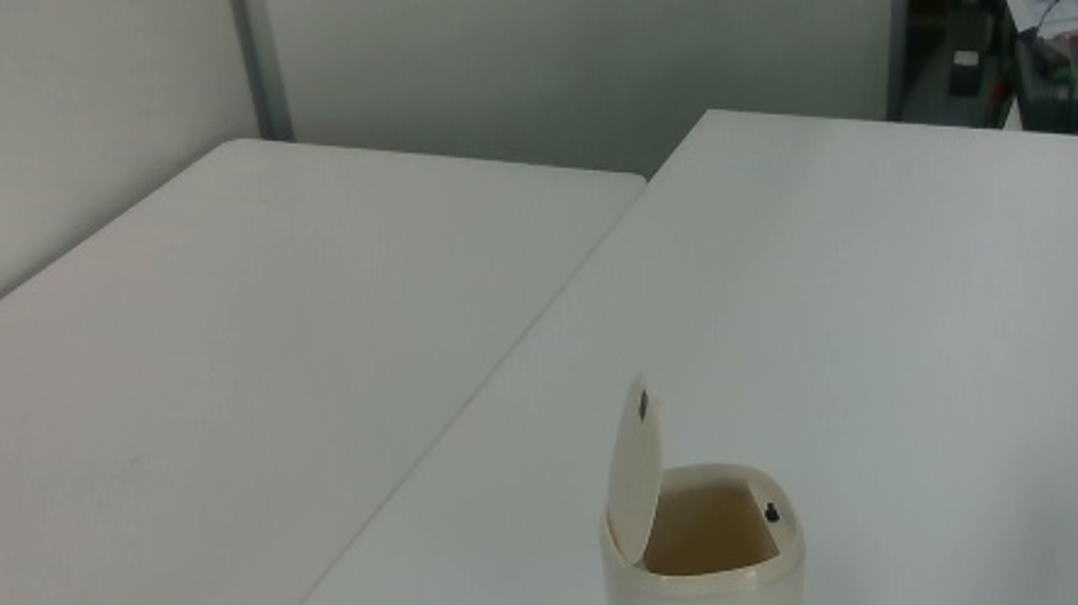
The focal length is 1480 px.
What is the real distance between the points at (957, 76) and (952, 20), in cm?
6.7
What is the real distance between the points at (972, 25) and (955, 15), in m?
0.016
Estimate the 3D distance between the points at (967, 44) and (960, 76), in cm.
3.5
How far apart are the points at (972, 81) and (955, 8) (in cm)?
8.5
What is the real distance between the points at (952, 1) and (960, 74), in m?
0.085
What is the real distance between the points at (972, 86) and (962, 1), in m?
0.092
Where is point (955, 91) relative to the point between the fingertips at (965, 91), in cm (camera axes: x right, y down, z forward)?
-0.8, 0.1, -0.5
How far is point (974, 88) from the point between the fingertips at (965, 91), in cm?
1.1
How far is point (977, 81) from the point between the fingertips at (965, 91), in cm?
1.5
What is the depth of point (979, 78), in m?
1.064
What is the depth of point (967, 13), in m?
0.988
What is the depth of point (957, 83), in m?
1.064
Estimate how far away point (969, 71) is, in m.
1.056
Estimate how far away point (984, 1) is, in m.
0.976
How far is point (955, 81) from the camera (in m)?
1.063
